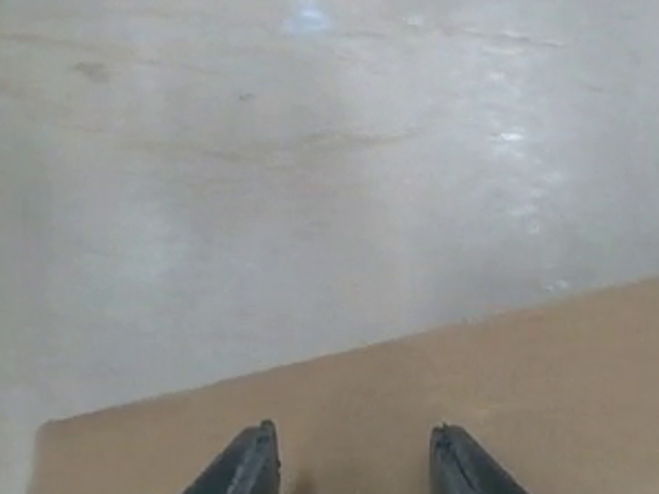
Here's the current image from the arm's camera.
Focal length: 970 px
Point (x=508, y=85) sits 0.342 m from the camera.
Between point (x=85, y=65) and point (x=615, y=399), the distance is 0.287 m.
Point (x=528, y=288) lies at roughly 0.327 m from the camera.
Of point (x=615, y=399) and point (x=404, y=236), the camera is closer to point (x=615, y=399).
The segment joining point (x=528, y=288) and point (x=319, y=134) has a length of 0.095 m.
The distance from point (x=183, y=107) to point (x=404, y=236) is 0.100 m.
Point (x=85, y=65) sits 0.385 m from the camera.
